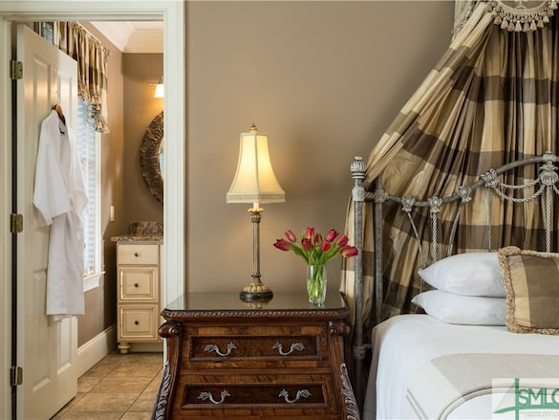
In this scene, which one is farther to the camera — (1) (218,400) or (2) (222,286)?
(2) (222,286)

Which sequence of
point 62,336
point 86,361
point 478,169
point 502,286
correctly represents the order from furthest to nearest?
point 86,361, point 62,336, point 478,169, point 502,286

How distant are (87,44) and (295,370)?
10.1 ft

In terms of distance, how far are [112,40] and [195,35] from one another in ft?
7.90

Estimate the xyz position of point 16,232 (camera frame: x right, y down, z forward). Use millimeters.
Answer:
(-1373, 115, 3062)

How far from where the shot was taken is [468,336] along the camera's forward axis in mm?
2147

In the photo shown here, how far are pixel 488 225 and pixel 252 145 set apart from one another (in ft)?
3.76

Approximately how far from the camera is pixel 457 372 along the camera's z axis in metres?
1.70

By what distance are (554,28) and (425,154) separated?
845mm

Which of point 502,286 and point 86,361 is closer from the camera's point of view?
point 502,286

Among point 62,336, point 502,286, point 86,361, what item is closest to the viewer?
point 502,286

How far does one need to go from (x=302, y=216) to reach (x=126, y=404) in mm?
1821

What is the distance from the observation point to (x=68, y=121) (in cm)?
370

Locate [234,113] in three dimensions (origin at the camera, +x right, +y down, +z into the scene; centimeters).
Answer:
(-22, -47, 286)

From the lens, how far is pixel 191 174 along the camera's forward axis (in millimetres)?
2864

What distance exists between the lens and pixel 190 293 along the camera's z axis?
284cm

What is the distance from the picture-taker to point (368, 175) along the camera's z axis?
8.58ft

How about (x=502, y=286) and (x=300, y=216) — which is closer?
(x=502, y=286)

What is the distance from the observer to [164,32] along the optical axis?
9.41ft

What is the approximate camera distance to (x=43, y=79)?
3355mm

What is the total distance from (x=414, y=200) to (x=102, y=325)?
3.18 m

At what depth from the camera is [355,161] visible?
258 centimetres

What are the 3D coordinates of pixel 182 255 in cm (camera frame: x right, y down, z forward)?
(-47, 22, 284)
